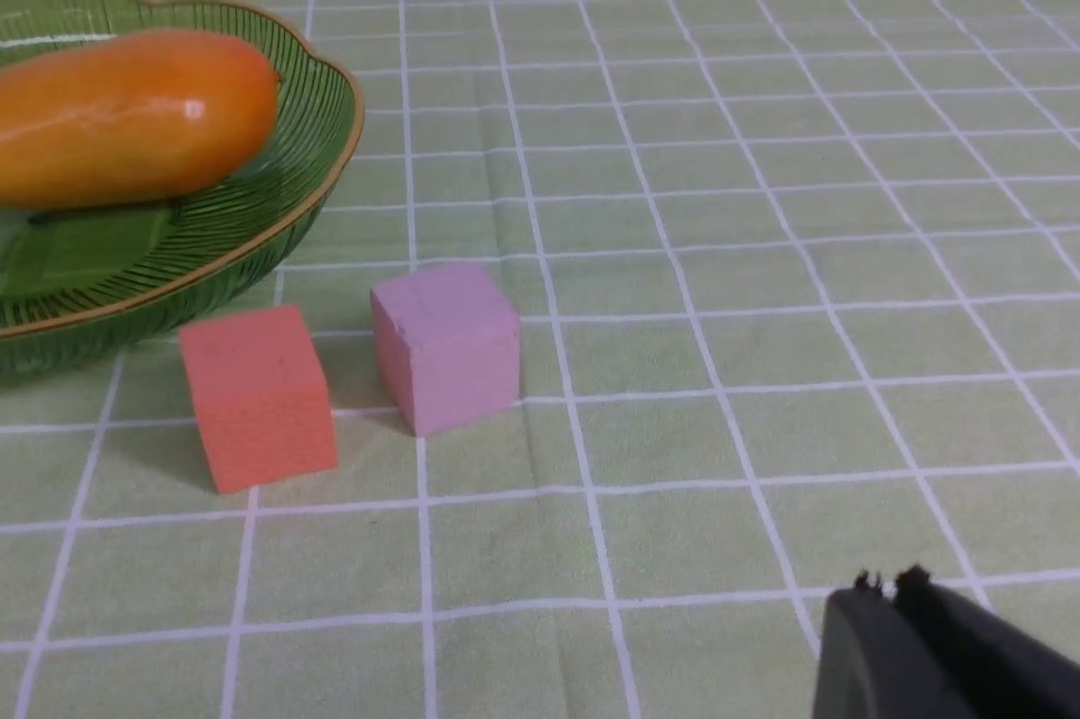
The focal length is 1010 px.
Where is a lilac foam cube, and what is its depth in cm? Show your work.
Location: (443, 313)
Endpoints: (424, 269), (474, 420)
Size in pixels = √((474 - 424)² + (420 - 269)²) = 159 px
Actual size ≈ 4.8 cm
Distance from the camera = focal length · actual size / size in pixels = 1010 · 4.8 / 159 = 30.5 cm
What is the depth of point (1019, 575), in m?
0.271
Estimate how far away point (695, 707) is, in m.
0.242
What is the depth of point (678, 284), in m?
0.363
